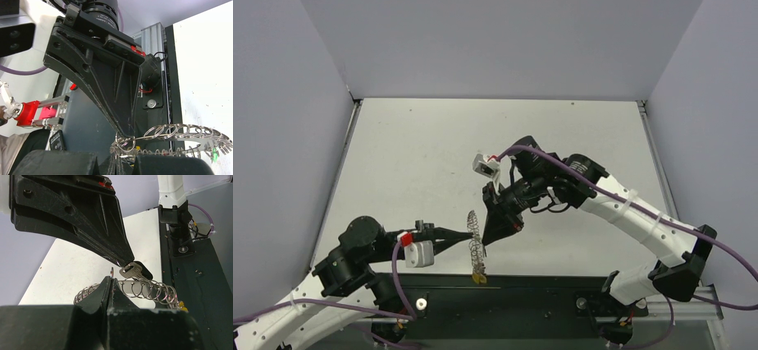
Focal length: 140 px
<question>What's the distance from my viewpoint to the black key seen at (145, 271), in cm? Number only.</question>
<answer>16.3</answer>
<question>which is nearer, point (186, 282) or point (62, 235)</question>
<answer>point (62, 235)</answer>
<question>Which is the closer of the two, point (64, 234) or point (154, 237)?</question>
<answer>point (64, 234)</answer>
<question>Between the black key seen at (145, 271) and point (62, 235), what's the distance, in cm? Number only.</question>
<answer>10.0</answer>
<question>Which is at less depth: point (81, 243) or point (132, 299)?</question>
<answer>point (81, 243)</answer>
